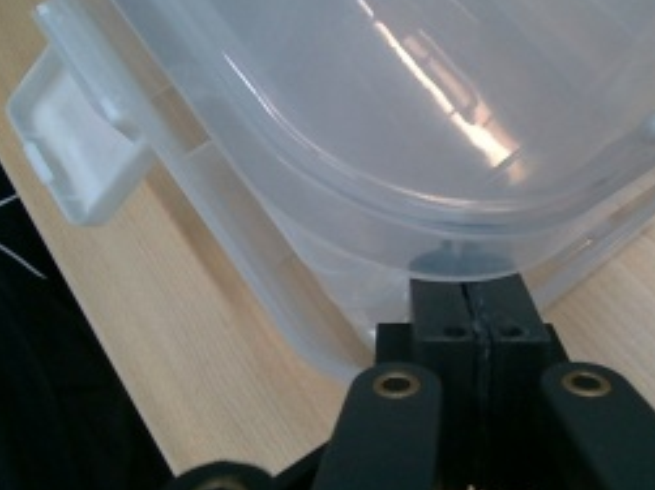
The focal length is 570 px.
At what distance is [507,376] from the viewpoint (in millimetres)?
76

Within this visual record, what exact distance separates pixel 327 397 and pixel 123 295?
11.1 cm

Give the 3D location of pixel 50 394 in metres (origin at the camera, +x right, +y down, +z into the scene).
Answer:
(-0.131, 0.072, 0.292)

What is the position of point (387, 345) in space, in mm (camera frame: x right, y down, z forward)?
(10, 16, 91)

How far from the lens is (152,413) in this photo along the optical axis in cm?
26.1

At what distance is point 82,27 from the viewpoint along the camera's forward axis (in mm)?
213

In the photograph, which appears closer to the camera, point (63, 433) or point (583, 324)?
point (583, 324)

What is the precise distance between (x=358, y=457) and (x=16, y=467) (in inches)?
10.09

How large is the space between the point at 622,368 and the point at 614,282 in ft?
0.126

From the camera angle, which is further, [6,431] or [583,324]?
[6,431]

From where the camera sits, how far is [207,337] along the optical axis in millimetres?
268

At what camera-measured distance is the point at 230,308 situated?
0.271 meters

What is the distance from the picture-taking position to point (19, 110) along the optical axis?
0.794 feet

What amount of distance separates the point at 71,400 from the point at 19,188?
0.111 m

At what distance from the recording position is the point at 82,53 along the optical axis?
20.8 cm

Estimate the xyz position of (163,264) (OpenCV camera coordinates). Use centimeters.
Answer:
(-7.7, 1.0, 28.6)

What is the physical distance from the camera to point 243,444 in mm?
248

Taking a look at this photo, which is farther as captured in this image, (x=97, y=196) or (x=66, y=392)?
(x=66, y=392)

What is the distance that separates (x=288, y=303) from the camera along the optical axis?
0.163m

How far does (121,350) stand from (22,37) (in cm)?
20.2

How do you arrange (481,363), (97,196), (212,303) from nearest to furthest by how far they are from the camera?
(481,363)
(97,196)
(212,303)

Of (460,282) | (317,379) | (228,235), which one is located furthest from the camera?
(317,379)

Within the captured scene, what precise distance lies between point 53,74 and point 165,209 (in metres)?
0.081
